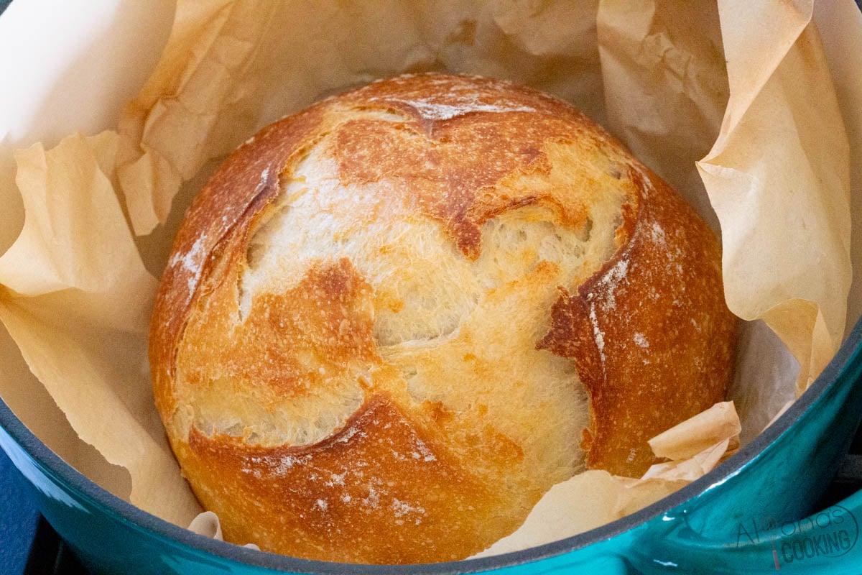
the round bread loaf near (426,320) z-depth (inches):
19.4
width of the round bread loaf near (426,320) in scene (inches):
7.9
